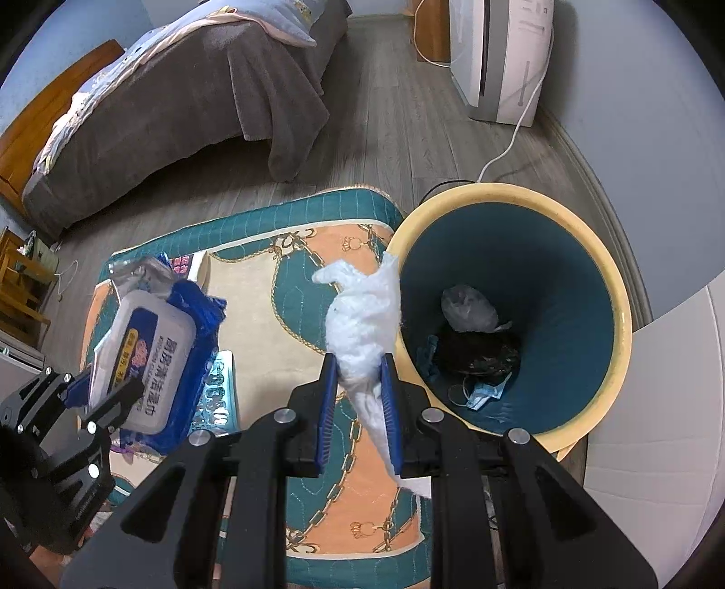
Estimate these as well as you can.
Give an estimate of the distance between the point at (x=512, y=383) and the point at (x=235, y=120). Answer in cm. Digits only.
81.4
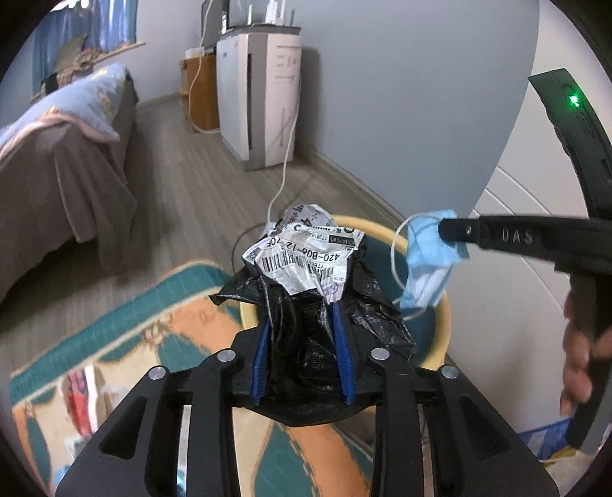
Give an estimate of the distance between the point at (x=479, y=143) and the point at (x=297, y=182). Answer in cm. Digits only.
64.9
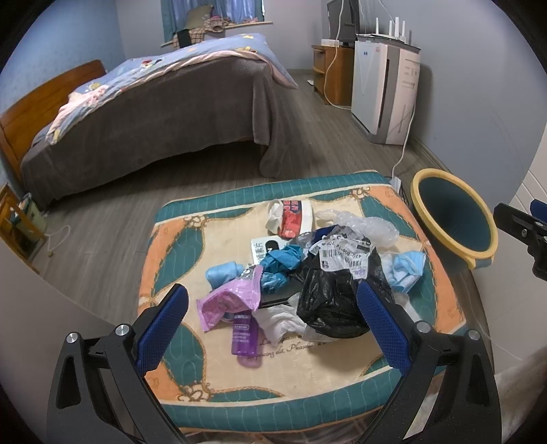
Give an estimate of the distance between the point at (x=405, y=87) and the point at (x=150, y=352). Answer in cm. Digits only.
121.1
